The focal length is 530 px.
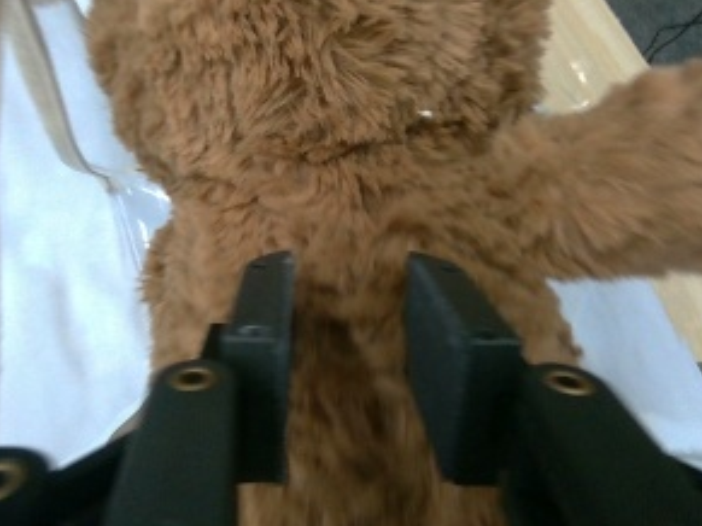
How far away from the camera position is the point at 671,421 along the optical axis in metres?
0.278

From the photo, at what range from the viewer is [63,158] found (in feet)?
0.959

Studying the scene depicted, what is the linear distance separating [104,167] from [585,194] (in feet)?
0.860

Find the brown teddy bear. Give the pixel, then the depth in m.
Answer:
(353,112), 0.113 m

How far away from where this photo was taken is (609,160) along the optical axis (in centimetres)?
12.4

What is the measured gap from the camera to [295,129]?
114 millimetres

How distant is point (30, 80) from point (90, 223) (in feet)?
0.342

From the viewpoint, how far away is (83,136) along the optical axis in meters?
0.296

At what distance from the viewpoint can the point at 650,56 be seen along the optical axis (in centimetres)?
117.3

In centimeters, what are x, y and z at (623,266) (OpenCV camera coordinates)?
(6.1, 0.1, 12.6)

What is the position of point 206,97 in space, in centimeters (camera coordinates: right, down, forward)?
(-3.3, -3.7, 11.5)

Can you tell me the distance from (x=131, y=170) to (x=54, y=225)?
54 mm

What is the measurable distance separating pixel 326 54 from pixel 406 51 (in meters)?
0.017

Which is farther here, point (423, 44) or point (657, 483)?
point (423, 44)

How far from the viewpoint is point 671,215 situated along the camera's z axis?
0.382ft

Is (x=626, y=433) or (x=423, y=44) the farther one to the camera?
(x=423, y=44)

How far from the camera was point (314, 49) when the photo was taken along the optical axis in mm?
109
